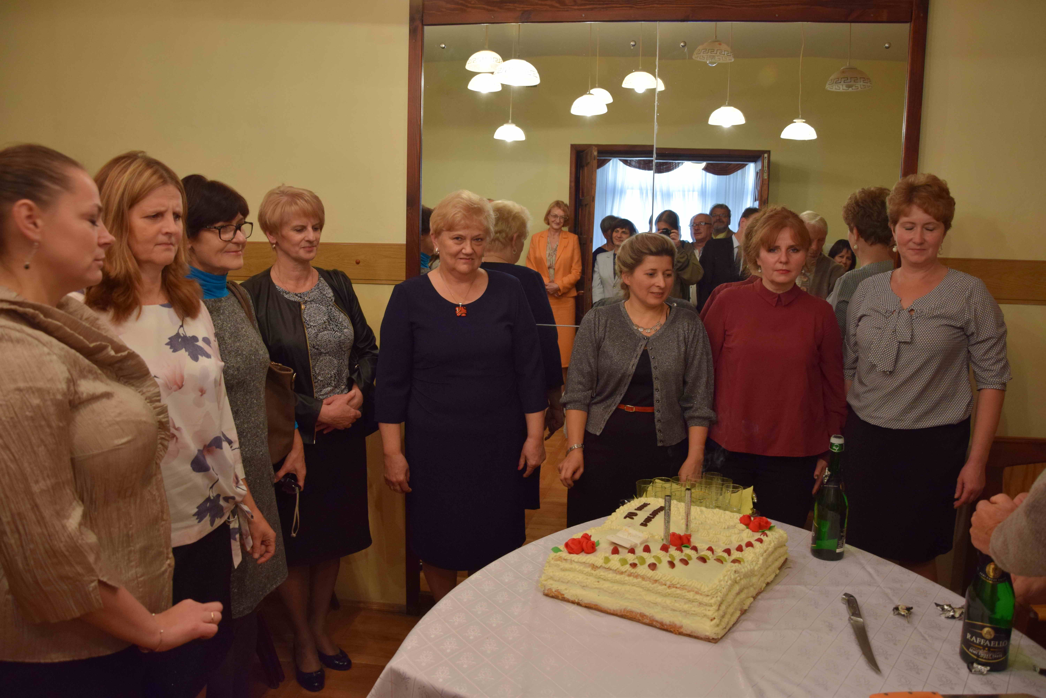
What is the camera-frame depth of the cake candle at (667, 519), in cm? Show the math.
Edge pixels: (668, 494), (666, 544)
Physical span parallel to the image plane ≈ 10.8 cm
Apparent span = √((668 − 666)² + (544 − 494)²) = 50 px
Focal length ≈ 690 px
Distance from the camera = focal length × physical span ÷ apparent span = 690 × 10.8 ÷ 50 = 149.0 cm
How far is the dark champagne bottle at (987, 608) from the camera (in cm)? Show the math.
Edge pixels: (990, 558), (978, 665)
Physical span parallel to the image plane ≈ 19.0 cm
Apparent span = √((990 − 978)² + (665 − 558)²) = 108 px
Distance from the camera = focal length × physical span ÷ apparent span = 690 × 19.0 ÷ 108 = 121.4 cm
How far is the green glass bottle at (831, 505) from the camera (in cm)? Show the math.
Edge pixels: (838, 434), (826, 560)
Physical span parallel to the image plane ≈ 29.6 cm
Apparent span = √((838 − 826)² + (560 − 434)²) = 127 px
Distance from the camera = focal length × physical span ÷ apparent span = 690 × 29.6 ÷ 127 = 160.8 cm
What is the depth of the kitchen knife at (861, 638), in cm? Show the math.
Edge pixels: (847, 592), (875, 671)
Physical span parallel to the image plane ≈ 15.5 cm
Apparent span = √((875 − 847)² + (671 − 592)²) = 84 px
Distance from the camera = focal length × physical span ÷ apparent span = 690 × 15.5 ÷ 84 = 127.3 cm
